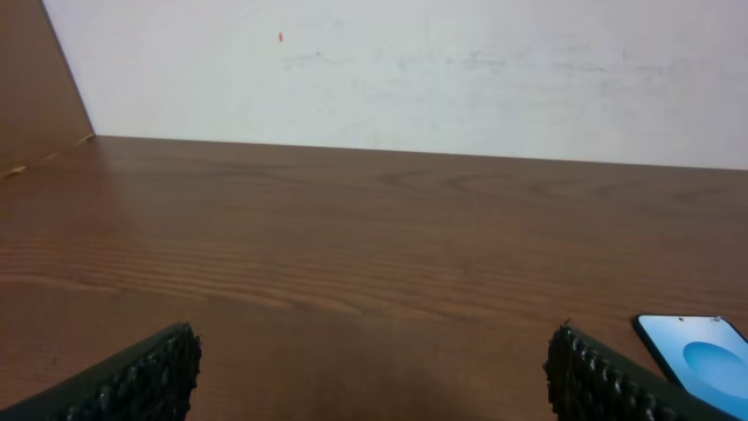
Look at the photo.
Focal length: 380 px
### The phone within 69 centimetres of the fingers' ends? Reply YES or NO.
YES

